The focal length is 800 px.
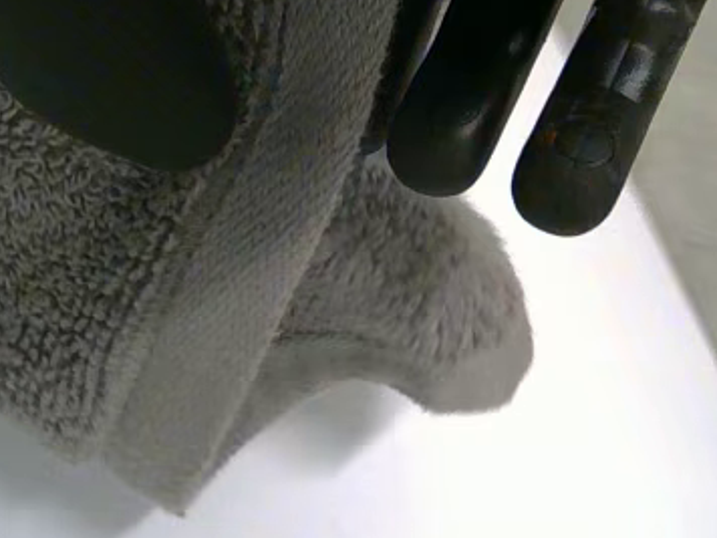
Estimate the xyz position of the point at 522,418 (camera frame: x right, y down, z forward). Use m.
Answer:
(0.068, 0.061, 0.338)

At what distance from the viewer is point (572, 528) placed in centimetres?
33.8

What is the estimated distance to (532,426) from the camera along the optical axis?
0.34 m

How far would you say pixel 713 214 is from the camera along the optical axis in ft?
1.78

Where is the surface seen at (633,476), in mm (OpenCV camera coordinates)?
(133, 100, 398)

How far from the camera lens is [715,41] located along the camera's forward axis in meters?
0.51

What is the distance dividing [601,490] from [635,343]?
0.388 feet

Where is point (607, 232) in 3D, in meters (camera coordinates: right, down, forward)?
(0.152, -0.023, 0.491)

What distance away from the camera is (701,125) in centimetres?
53.2

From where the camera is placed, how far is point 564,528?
334mm

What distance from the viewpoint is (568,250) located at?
0.43 meters

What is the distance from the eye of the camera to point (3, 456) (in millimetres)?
168

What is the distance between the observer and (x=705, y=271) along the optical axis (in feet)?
1.82
